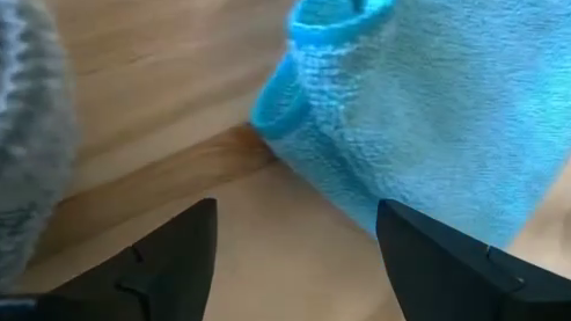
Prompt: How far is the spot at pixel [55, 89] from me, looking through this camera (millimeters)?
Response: about 71 mm

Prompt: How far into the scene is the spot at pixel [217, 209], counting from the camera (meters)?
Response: about 0.106 m

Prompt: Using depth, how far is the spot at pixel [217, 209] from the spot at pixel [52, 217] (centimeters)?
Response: about 4.1 cm

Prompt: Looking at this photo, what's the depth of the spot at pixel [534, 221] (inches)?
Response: about 8.2 in

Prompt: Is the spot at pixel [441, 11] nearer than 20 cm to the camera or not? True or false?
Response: true

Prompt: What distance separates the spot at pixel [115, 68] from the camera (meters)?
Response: about 0.082 m

